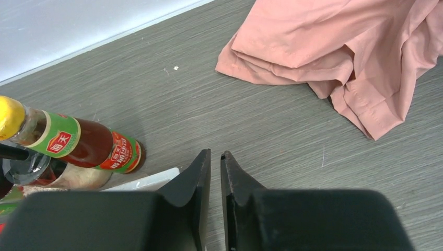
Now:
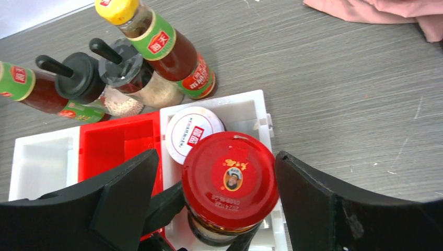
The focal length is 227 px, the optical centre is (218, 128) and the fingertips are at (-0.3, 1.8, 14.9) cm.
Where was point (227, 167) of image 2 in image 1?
out of view
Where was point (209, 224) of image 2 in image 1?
out of view
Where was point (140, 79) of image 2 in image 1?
[51, 171]
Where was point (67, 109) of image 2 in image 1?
out of view
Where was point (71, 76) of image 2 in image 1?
out of view
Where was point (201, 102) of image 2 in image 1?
[120, 186]
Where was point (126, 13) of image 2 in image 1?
[7, 131]
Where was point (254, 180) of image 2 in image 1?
out of view
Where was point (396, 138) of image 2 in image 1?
[310, 187]
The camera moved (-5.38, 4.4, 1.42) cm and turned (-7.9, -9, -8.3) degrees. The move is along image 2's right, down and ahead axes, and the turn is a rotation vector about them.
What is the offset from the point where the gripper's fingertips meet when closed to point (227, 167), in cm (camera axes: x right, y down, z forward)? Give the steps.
Match in image 1: out of view, so can't triangulate
Depth ~ 14.6 cm
Right of the camera = (x - centre x) * depth / focal length = (227 - 218) * 14.6 / 227 = 0.6 cm
Down from the camera = (y - centre y) * depth / focal length = (167 - 128) * 14.6 / 227 = 2.5 cm
Offset = (right, down, depth) - fingertips = (0.6, 2.5, 14.6) - (-0.3, 1.8, 14.9) = (0.9, 0.7, -0.3) cm
Between the fingers? yes
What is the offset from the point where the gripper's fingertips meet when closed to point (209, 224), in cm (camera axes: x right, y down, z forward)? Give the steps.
Match in image 1: out of view, so can't triangulate
Depth ~ 13.9 cm
Right of the camera = (x - centre x) * depth / focal length = (209 - 218) * 13.9 / 227 = -0.6 cm
Down from the camera = (y - centre y) * depth / focal length = (224 - 128) * 13.9 / 227 = 5.9 cm
Offset = (right, down, depth) - fingertips = (-0.6, 5.9, 13.9) - (-0.3, 1.8, 14.9) = (-0.3, 4.1, -1.0) cm
Between the fingers? no
